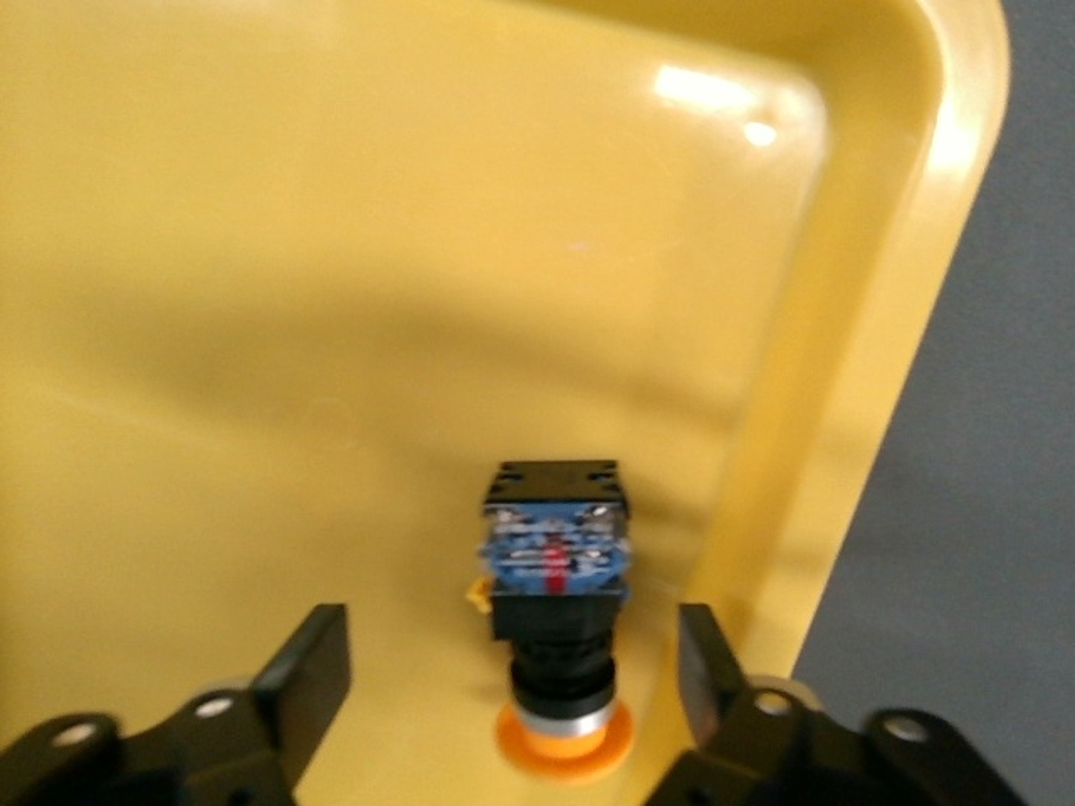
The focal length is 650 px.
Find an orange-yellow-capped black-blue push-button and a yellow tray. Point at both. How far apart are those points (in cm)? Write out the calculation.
Orange-yellow-capped black-blue push-button: pixel (580, 759), depth ~ 16.8 cm
Yellow tray: pixel (341, 256), depth ~ 16.7 cm
Difference in the image plane ~ 14.5 cm
Depth difference = 16.8 - 16.7 = 0.1 cm
Straight-line distance = sqrt(difference in the image plane**2 + depth difference**2) = sqrt(14.5**2 + 0.1**2) = 14.5 cm
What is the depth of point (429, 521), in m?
0.186
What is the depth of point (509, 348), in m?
0.171
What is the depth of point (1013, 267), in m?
0.159
